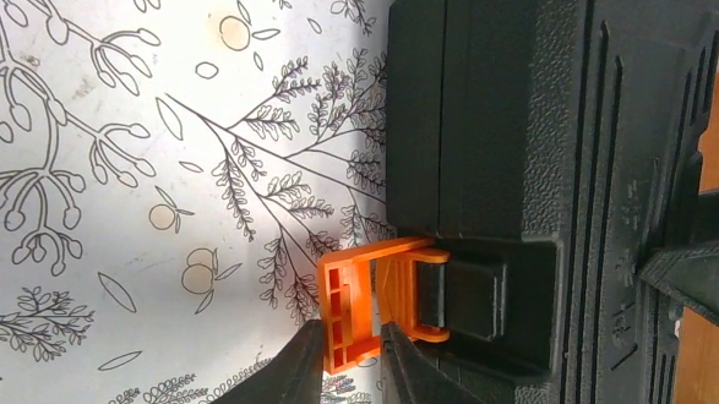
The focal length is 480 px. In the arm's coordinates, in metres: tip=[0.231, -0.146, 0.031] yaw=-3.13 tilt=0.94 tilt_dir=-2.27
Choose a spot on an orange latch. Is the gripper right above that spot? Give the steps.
Orange latch: at (344, 269)
Spot straight below the gripper: (351, 330)
Offset right in the image ≈ -0.003 m
Offset up in the image ≈ 0.019 m
Image right, in the arm's axes = (cos(yaw), sin(yaw)) = (cos(-3.13), sin(-3.13)) = (-1.000, -0.012)
Image up, in the arm's axes = (-sin(yaw), cos(yaw)) = (0.012, -1.000)
Move = offset right × image right + offset up × image up = -0.003 × (-1.000, -0.012) + 0.019 × (0.012, -1.000) = (0.003, -0.019) m
Target = tip + move = (0.231, -0.146) + (0.003, -0.019) = (0.234, -0.165) m
Length of the move = √(0.003² + (-0.019)²) = 0.019 m
Lined up (within 0.02 m)? 0.019 < 0.02, so yes
